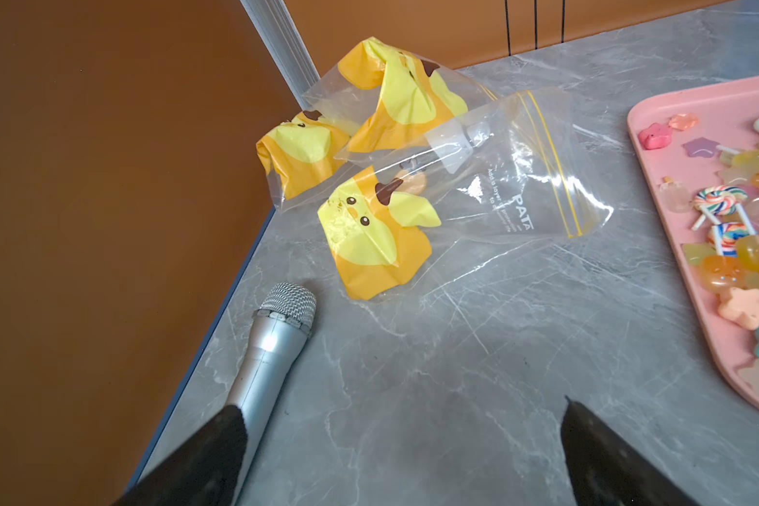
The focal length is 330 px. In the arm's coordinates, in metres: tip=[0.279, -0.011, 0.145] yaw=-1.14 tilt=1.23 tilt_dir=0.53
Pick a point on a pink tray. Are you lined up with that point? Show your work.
Pink tray: pixel (730, 104)
Where the gripper would land, going straight down: (468, 488)
Offset right in the picture ~ 0.266 m
Offset up in the picture ~ 0.246 m
Picture right, in the arm's axes = (cos(yaw), sin(yaw)) = (cos(-1.14), sin(-1.14)) = (0.418, -0.909)
Picture up, in the arm's axes = (-sin(yaw), cos(yaw)) = (0.909, 0.418)
Move = offset right * picture right + offset up * picture up = 0.266 * (0.418, -0.909) + 0.246 * (0.909, 0.418) = (0.335, -0.139) m
Target = tip + move = (0.279, -0.011) + (0.335, -0.139) = (0.614, -0.150) m
Length of the move = sqrt(0.335**2 + (-0.139)**2) = 0.363 m
Lined up (within 0.02 m)? 0.363 >= 0.02, so no
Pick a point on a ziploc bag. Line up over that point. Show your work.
Ziploc bag: pixel (387, 90)
Where the gripper would land, going straight down: (468, 488)
Offset right in the picture ~ -0.011 m
Offset up in the picture ~ 0.200 m
Picture right, in the arm's axes = (cos(yaw), sin(yaw)) = (cos(-1.14), sin(-1.14)) = (0.418, -0.909)
Picture up, in the arm's axes = (-sin(yaw), cos(yaw)) = (0.909, 0.418)
Move = offset right * picture right + offset up * picture up = -0.011 * (0.418, -0.909) + 0.200 * (0.909, 0.418) = (0.177, 0.094) m
Target = tip + move = (0.279, -0.011) + (0.177, 0.094) = (0.456, 0.083) m
Length of the move = sqrt(0.177**2 + 0.094**2) = 0.200 m
Lined up already (within 0.02 m)? 0.200 >= 0.02, so no
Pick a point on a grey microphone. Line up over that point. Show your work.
Grey microphone: pixel (283, 319)
Where the gripper would land, going straight down: (468, 488)
Offset right in the picture ~ -0.123 m
Offset up in the picture ~ 0.099 m
Picture right, in the arm's axes = (cos(yaw), sin(yaw)) = (cos(-1.14), sin(-1.14)) = (0.418, -0.909)
Picture up, in the arm's axes = (-sin(yaw), cos(yaw)) = (0.909, 0.418)
Move = offset right * picture right + offset up * picture up = -0.123 * (0.418, -0.909) + 0.099 * (0.909, 0.418) = (0.039, 0.153) m
Target = tip + move = (0.279, -0.011) + (0.039, 0.153) = (0.318, 0.142) m
Length of the move = sqrt(0.039**2 + 0.153**2) = 0.158 m
Lined up already (within 0.02 m)? 0.158 >= 0.02, so no
